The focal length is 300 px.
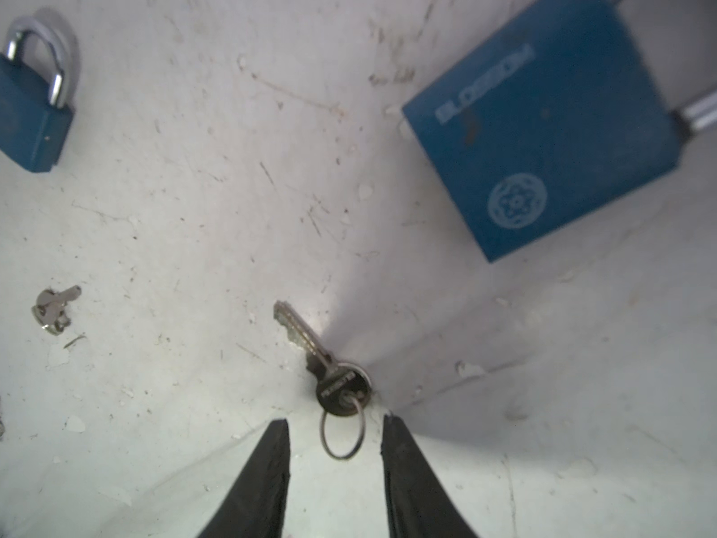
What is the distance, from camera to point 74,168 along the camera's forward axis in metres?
0.099

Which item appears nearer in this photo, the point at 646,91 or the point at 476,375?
the point at 646,91

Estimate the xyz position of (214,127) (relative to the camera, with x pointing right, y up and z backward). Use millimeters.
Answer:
(-42, 39, -83)

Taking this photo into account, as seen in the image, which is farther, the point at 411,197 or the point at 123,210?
the point at 123,210

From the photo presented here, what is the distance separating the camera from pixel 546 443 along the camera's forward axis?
3.69 inches

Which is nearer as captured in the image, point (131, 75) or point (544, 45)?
point (544, 45)

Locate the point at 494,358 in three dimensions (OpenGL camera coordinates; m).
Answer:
(0.037, -0.023, -0.089)

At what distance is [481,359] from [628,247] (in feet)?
0.137

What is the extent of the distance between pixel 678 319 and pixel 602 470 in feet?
0.150

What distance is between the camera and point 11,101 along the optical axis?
0.083 m

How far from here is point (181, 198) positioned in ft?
0.306

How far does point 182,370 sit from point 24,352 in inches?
4.10

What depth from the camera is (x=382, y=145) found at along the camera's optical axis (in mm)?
76

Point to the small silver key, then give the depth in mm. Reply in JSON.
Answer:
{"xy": [313, 349], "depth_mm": 100}

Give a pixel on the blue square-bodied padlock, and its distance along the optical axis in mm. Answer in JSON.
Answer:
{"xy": [546, 135], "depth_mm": 57}

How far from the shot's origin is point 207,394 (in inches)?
4.73

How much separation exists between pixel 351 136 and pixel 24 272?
16.0cm

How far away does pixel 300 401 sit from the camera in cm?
11.0

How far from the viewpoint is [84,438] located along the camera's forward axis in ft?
0.510
